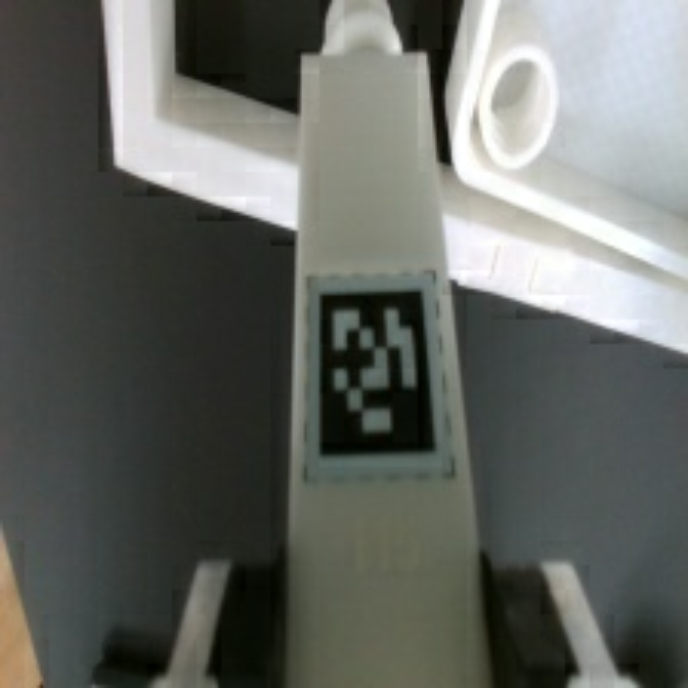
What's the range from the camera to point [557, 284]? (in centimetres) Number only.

24.8

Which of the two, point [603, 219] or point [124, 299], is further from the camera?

point [124, 299]

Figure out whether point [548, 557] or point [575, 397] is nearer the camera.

point [575, 397]

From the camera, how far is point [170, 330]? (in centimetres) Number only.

31.1

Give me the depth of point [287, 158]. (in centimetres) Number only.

23.3

